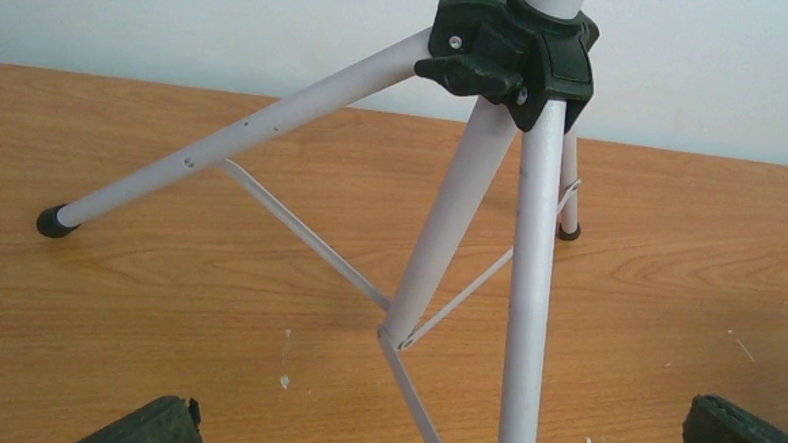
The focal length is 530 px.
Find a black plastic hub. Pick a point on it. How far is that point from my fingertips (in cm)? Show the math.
Where the fingertips would meet: at (437, 429), depth ≈ 9.5 cm
Black plastic hub: at (496, 49), depth ≈ 16.5 cm
Ahead = object depth - fingertip depth = 16.5 - 9.5 = 7.0 cm
Right of the fingertips ≈ 1.9 cm
Down from the fingertips ≈ -9.2 cm
Total distance = √(ahead² + right² + down²) = √(7.0² + 1.9² + (-9.2)²) = 11.7 cm
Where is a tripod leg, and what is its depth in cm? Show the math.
Position in the image: (541, 144)
Edges: (508, 328), (546, 331)
Apparent size = √((546 - 508)² + (331 - 328)²) = 38 px
Actual size ≈ 1.2 cm
Depth = focal length × actual size / apparent size = 530 × 1.2 / 38 = 16.7 cm
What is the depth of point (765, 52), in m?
0.571
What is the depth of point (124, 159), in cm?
40.0
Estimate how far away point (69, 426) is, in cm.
27.6
